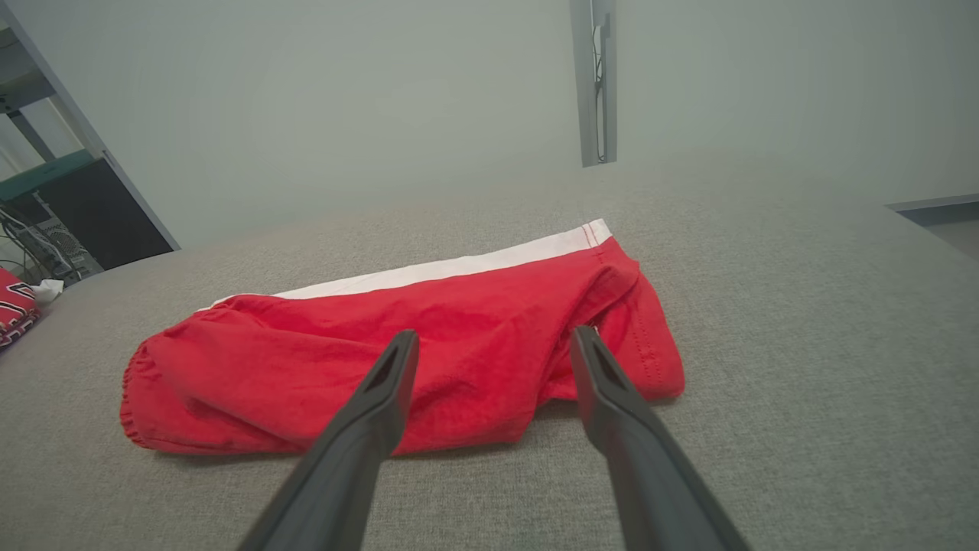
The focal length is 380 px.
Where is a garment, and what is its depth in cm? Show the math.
Pixel: (239, 381)
Edge pixels: (121, 421), (660, 309)
Size in pixels = √((660 − 121)² + (421 − 309)²) = 551 px
Actual size ≈ 29.6 cm
Distance from the camera = focal length × actual size ÷ size in pixels = 380 × 29.6 ÷ 551 = 20.4 cm
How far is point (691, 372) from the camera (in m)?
0.19
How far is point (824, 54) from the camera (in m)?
0.58
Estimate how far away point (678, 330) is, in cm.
20.9
